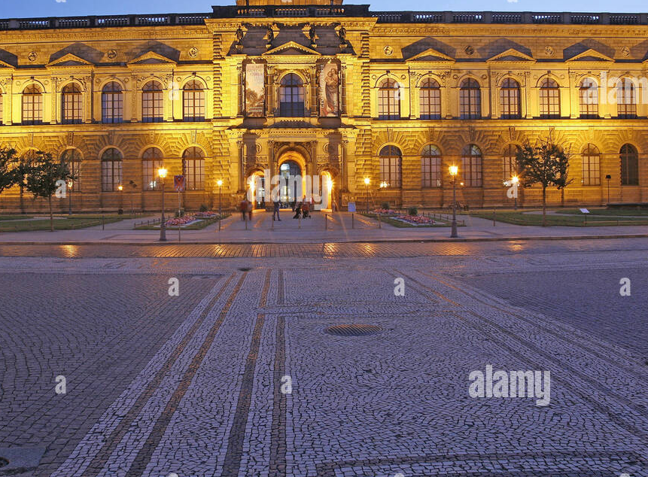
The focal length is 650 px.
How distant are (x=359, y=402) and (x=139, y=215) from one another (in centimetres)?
4955

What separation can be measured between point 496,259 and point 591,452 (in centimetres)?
1530

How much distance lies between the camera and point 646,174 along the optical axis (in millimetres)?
62548

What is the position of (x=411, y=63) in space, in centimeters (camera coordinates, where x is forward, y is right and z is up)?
(6010, 802, 1617)

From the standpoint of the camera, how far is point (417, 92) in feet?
199

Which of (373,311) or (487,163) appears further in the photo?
(487,163)

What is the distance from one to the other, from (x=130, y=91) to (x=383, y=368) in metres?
57.4

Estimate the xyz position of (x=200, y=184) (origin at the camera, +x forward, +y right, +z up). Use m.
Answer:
(59.48, -11.47, 4.99)

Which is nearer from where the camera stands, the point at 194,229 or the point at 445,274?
the point at 445,274

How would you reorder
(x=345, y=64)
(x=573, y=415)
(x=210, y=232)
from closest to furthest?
(x=573, y=415) → (x=210, y=232) → (x=345, y=64)

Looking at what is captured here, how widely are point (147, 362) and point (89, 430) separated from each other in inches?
89.7

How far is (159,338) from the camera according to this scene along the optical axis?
29.2ft

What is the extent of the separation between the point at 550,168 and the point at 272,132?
80.8 feet

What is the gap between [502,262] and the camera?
747 inches

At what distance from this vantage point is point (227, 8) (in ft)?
190

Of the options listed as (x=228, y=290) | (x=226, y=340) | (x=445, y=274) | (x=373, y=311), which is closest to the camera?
(x=226, y=340)

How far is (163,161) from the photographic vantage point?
59329 mm

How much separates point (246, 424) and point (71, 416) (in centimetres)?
159

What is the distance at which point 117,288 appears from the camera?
548 inches

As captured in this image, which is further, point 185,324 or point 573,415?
point 185,324

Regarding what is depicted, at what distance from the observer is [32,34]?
59691 mm

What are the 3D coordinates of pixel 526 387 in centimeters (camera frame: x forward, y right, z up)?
(669, 203, -149)

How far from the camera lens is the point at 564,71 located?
61784mm
